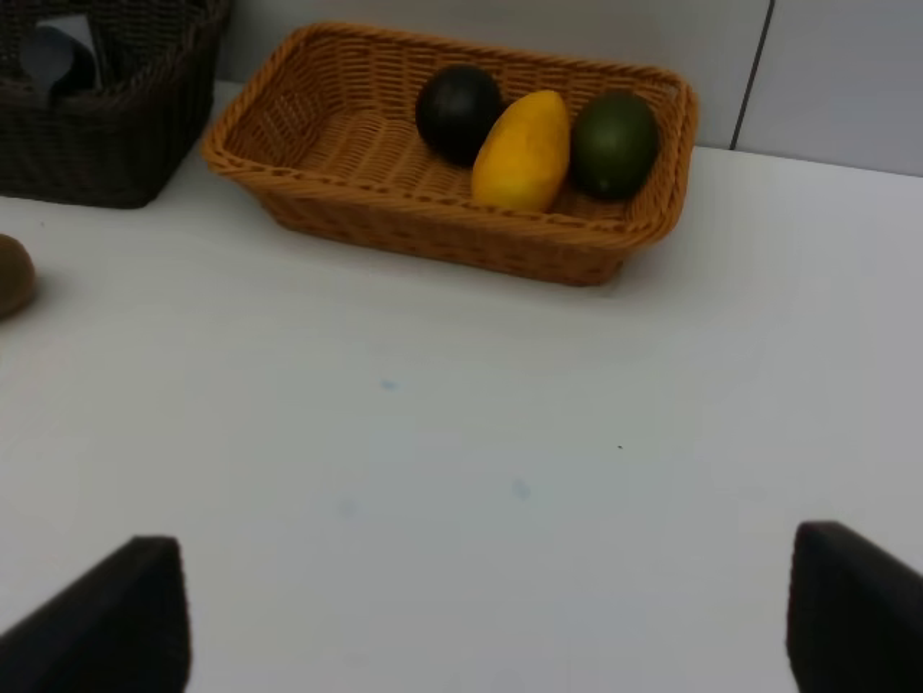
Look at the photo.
**If this photo were rotated 180 degrees, would the dark mangosteen end up to the right or left of the green lime?**
right

**Which side edge of the frame is the green lime closest to: right or left?**
right

